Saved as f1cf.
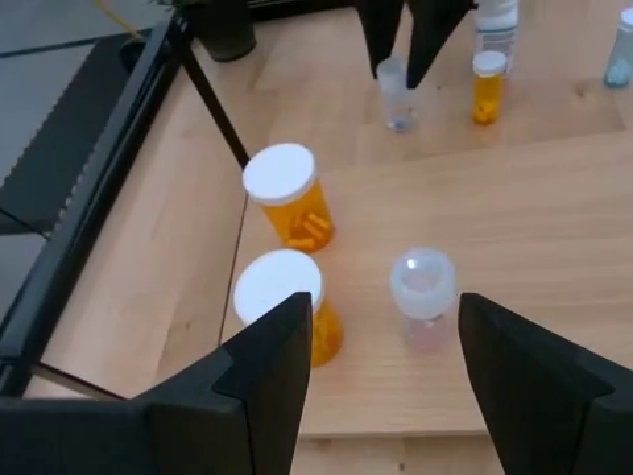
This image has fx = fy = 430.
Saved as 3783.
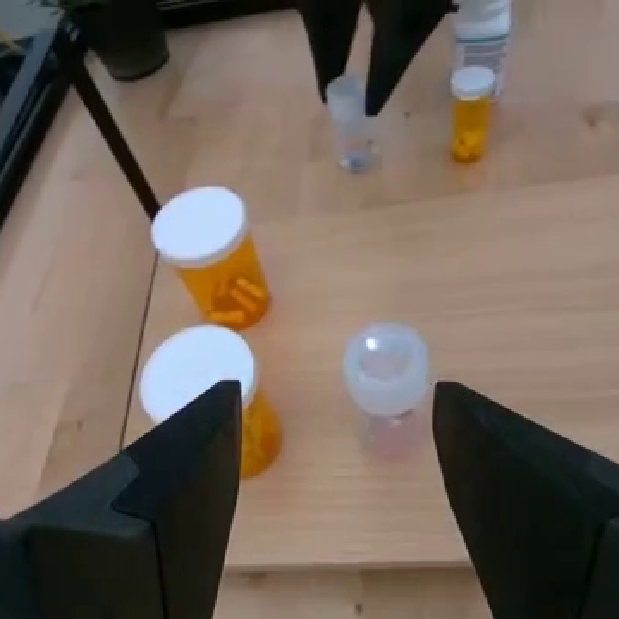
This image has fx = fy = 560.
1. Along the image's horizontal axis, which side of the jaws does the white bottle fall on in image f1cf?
right
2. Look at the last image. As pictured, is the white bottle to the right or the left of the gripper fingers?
right
